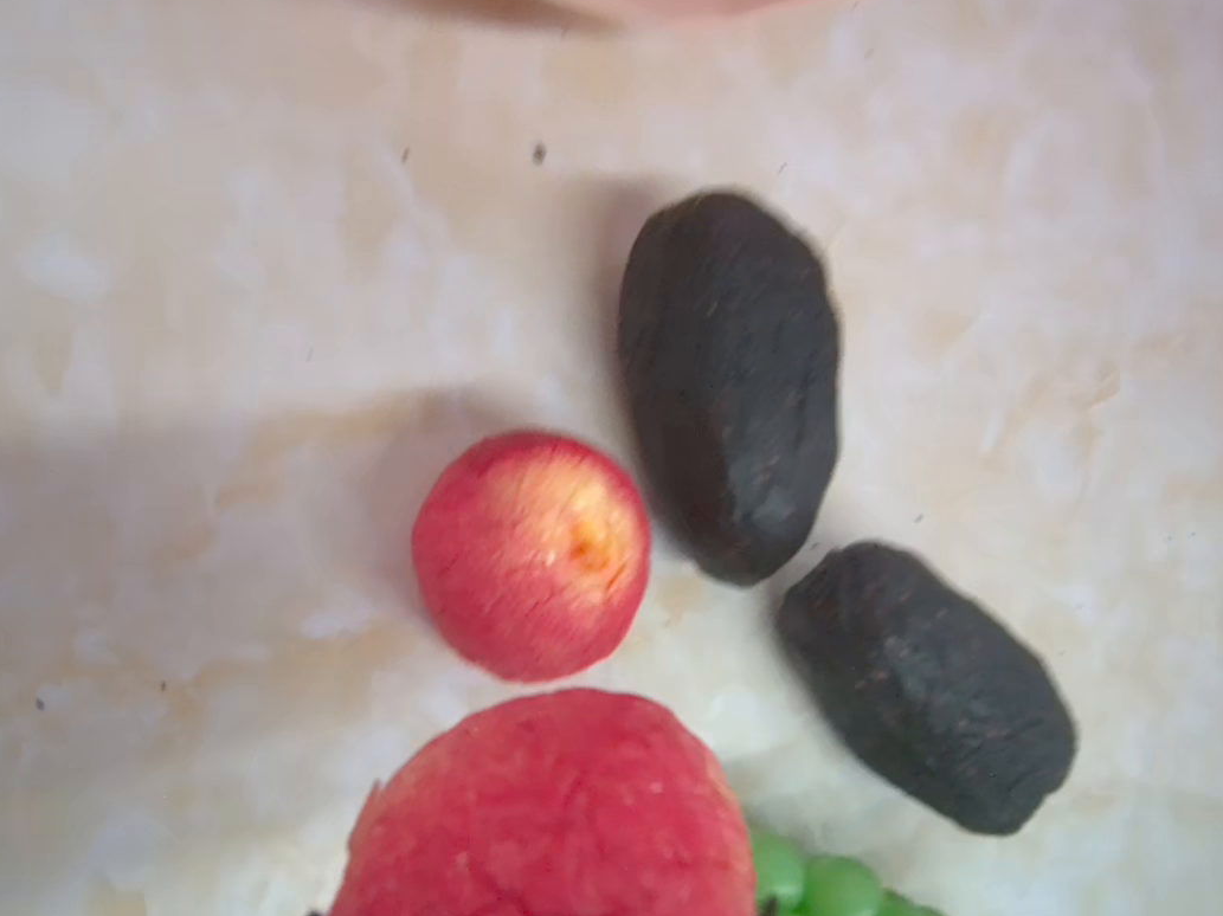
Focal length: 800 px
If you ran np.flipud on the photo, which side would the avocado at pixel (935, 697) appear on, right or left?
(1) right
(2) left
1
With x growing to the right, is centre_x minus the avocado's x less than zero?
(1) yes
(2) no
1
